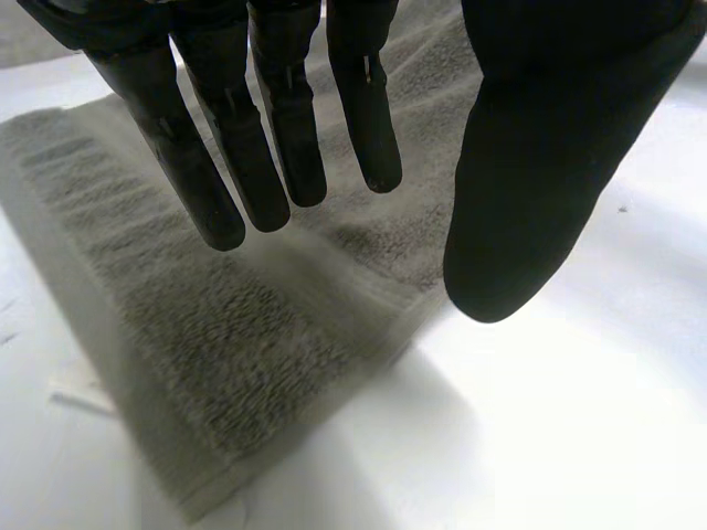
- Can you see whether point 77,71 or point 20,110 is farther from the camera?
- Point 77,71.
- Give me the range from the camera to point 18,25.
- About 564 millimeters.
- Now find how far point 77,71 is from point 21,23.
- About 109 millimeters.
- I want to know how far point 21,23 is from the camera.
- About 564 millimeters.
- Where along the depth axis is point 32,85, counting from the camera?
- About 520 millimeters.
